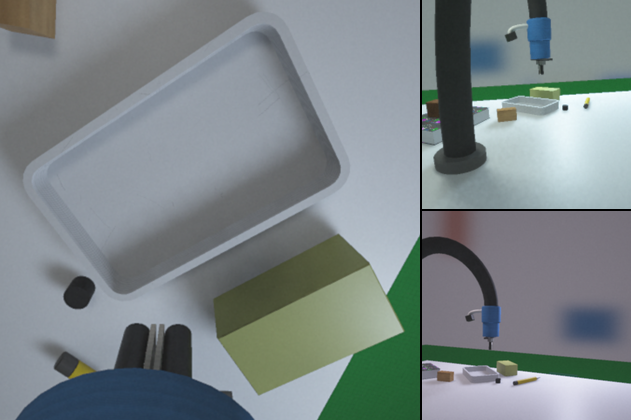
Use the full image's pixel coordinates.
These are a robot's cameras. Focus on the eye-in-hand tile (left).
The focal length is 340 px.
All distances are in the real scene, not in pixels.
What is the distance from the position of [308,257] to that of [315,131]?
0.270 feet

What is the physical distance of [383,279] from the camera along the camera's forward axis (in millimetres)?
250

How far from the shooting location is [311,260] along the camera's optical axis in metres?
0.23

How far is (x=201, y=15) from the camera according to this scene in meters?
0.19

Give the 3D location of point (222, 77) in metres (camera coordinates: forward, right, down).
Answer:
(0.199, 0.007, -0.077)

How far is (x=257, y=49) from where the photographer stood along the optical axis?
195 mm

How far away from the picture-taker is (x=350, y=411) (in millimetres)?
1103

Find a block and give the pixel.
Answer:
(304, 315)

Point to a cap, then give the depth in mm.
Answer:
[79,292], 227 mm

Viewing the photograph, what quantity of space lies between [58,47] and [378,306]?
0.24m

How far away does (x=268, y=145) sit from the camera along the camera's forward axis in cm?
21.3

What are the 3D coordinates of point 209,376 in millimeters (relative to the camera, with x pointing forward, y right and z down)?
(273, -1, 135)

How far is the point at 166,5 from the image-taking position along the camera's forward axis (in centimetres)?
18.8

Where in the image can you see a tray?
(192, 161)

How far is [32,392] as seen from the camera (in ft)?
0.89
